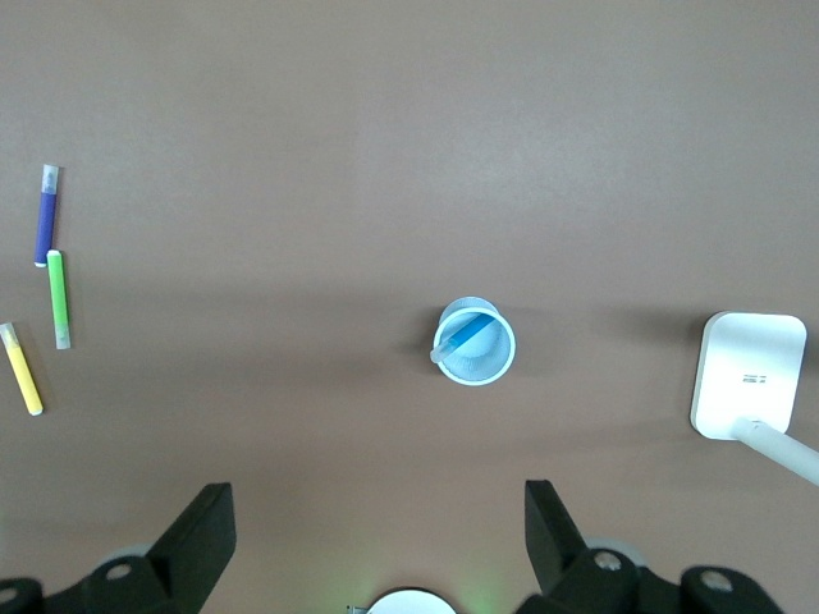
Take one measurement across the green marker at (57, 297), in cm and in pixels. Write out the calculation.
Real size ≈ 13.3 cm
Opposite edges: (53, 249), (63, 348)
Size in pixels = √((63 − 53)² + (348 − 249)²) = 100 px
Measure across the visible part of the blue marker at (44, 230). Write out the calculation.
Real size ≈ 13.2 cm
Opposite edges: (41, 267), (52, 165)
Size in pixels = √((52 − 41)² + (267 − 165)²) = 103 px
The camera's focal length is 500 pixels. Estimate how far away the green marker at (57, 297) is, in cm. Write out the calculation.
Distance from the camera = focal length × real size ÷ size in pixels = 500 × 13.3 ÷ 100 = 66.5 cm
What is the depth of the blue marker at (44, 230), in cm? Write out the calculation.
Distance from the camera = focal length × real size ÷ size in pixels = 500 × 13.2 ÷ 103 = 64.1 cm
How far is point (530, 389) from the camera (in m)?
0.660
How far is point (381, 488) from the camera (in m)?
0.694
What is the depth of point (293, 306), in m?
0.652
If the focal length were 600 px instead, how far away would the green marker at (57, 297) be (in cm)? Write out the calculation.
Distance from the camera = focal length × real size ÷ size in pixels = 600 × 13.3 ÷ 100 = 79.8 cm
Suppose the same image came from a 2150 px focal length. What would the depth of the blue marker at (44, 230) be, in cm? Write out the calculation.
Distance from the camera = focal length × real size ÷ size in pixels = 2150 × 13.2 ÷ 103 = 275.5 cm
